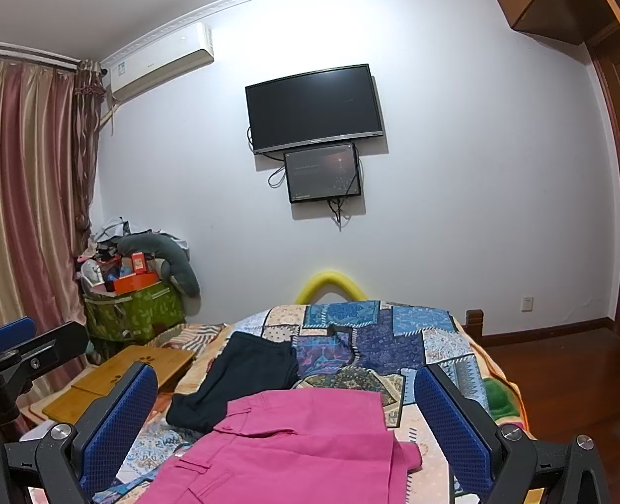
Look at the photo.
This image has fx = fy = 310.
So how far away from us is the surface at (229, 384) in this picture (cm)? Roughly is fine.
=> 65 cm
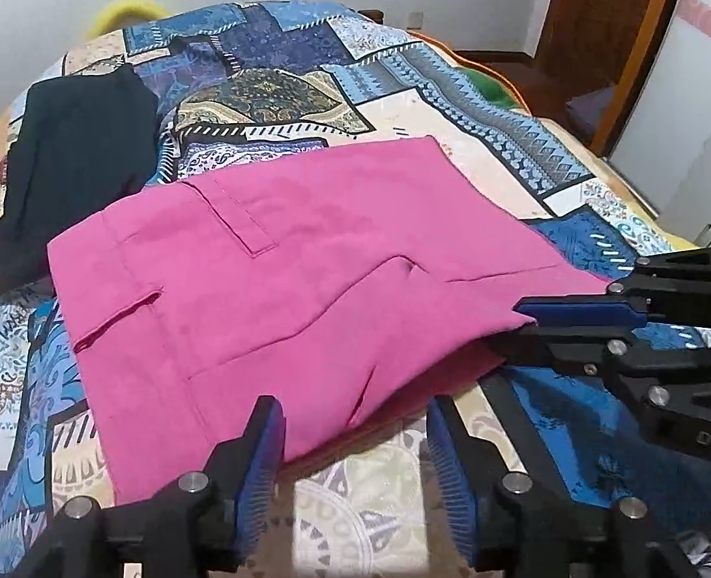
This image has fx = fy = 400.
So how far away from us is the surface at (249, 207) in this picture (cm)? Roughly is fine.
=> 23 cm
